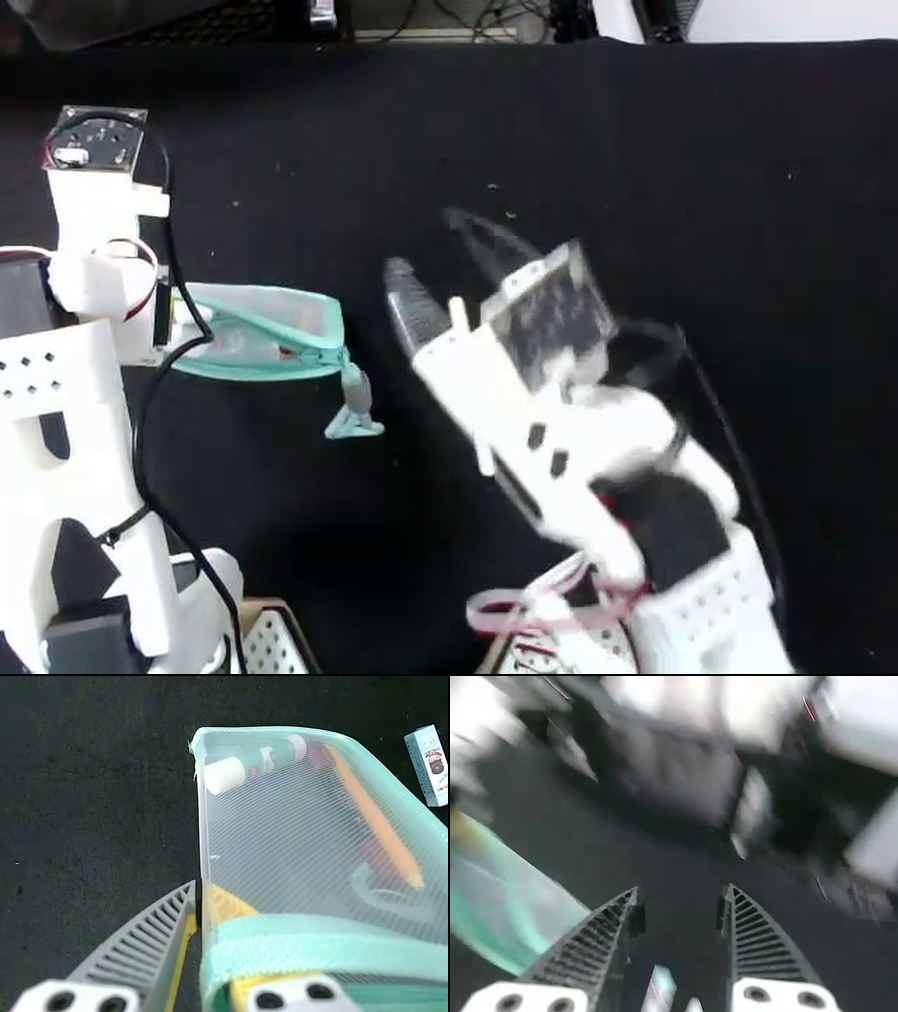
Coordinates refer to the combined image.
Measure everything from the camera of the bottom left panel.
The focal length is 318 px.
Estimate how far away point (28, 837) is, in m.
0.285
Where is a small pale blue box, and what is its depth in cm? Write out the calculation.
Pixel: (427, 763)
Endpoints: (418, 729), (444, 805)
Apparent size = sqrt((444 - 418)^2 + (805 - 729)^2) = 80 px
Actual size ≈ 6.1 cm
Distance = focal length * actual size / apparent size = 318 * 6.1 / 80 = 24.2 cm
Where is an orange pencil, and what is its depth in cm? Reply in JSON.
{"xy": [378, 826], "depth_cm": 20.5}
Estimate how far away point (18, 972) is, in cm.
29.9
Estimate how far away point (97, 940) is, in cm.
29.0
